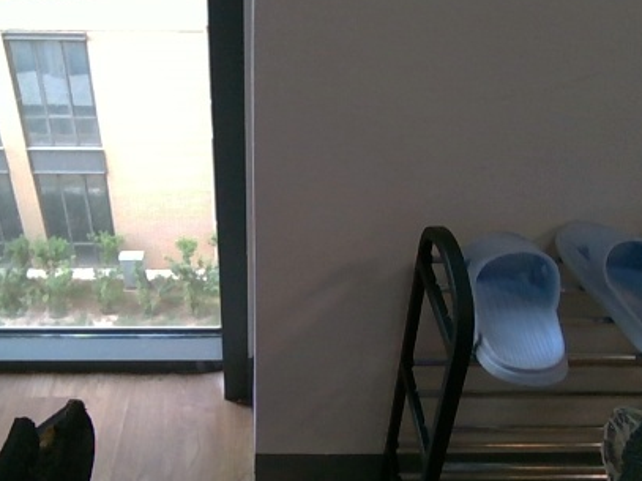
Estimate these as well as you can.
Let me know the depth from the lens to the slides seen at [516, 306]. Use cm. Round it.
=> approximately 62 centimeters
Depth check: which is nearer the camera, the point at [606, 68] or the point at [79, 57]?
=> the point at [606, 68]
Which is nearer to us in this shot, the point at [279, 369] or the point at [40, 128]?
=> the point at [279, 369]
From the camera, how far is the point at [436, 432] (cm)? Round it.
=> approximately 56 centimeters
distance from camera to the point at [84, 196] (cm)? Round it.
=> approximately 108 centimeters
